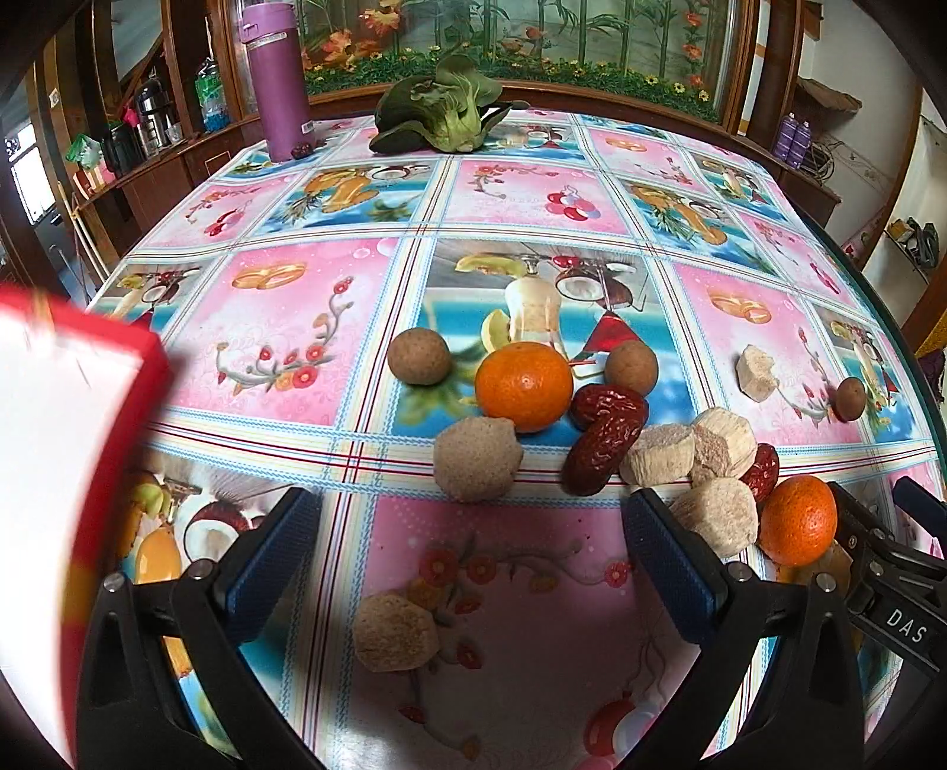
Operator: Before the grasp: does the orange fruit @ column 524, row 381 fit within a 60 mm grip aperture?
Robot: yes
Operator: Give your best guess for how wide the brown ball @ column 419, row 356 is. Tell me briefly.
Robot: 23 mm wide.
